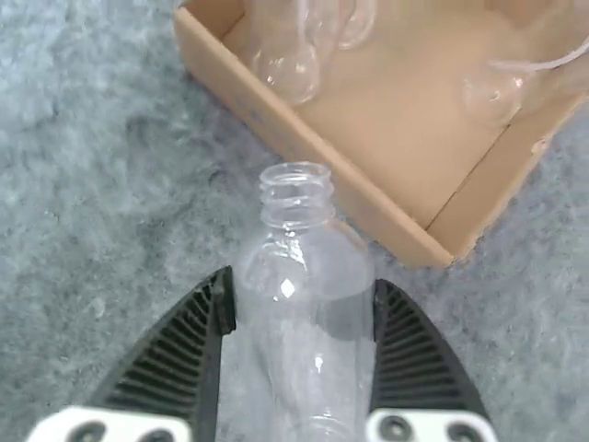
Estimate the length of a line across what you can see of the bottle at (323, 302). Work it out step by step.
Actual span ≈ 4.3 cm
Opposite edges: (236, 302), (372, 302)
Span in pixels = 372 - 236 = 136 px
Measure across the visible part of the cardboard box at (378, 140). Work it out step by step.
Actual span ≈ 12.8 cm
Opposite edges: (378, 19), (378, 239)
Span in pixels = 239 - 19 = 220 px
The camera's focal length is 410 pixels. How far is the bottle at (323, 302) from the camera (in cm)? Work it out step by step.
Distance from the camera = focal length · actual span / span in pixels = 410 · 4.3 / 136 = 13.0 cm
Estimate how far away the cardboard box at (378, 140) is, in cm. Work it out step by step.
Distance from the camera = focal length · actual span / span in pixels = 410 · 12.8 / 220 = 23.9 cm
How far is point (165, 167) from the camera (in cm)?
21.6
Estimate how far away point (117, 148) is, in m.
0.21
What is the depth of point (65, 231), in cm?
20.7
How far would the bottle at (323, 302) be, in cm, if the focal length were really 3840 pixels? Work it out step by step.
Distance from the camera = focal length · actual span / span in pixels = 3840 · 4.3 / 136 = 121.4 cm
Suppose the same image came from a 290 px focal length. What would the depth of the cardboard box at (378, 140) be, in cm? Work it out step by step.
Distance from the camera = focal length · actual span / span in pixels = 290 · 12.8 / 220 = 16.9 cm
